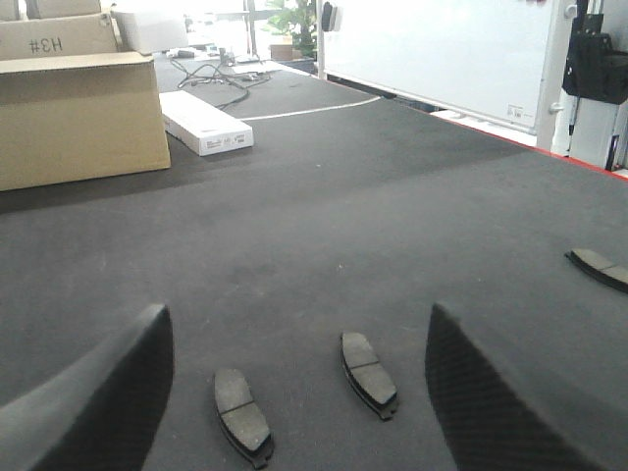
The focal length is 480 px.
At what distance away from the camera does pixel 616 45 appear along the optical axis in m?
1.621

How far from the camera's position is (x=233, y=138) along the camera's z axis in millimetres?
1156

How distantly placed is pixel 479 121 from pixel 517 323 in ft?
2.905

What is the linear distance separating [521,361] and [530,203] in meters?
0.811

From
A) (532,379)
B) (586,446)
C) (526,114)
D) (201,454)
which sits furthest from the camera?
(526,114)

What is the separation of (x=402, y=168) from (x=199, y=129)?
0.497 m

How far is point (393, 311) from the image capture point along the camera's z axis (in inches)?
22.49

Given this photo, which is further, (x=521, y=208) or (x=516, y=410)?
(x=521, y=208)

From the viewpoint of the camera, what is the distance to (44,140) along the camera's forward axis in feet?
3.107

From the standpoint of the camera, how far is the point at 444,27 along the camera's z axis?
4.341 ft

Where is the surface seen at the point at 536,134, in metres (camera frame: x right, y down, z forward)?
(0.527, -0.180, 1.100)

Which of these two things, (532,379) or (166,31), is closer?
(532,379)

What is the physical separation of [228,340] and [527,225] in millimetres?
499

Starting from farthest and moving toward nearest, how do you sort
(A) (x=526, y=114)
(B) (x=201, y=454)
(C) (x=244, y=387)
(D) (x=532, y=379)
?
(A) (x=526, y=114) > (C) (x=244, y=387) > (B) (x=201, y=454) > (D) (x=532, y=379)

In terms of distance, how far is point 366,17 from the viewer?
1.681 m

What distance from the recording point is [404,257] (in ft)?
2.237

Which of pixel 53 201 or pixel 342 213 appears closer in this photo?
pixel 342 213

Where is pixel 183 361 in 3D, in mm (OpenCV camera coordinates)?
(-125, 154, 507)

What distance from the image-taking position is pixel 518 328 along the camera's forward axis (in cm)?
53.6

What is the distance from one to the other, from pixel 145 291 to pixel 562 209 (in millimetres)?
663

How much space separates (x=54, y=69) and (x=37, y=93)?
11.3 centimetres

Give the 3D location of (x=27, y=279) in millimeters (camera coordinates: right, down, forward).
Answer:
(-376, 89, 670)

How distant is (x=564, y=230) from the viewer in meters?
0.737
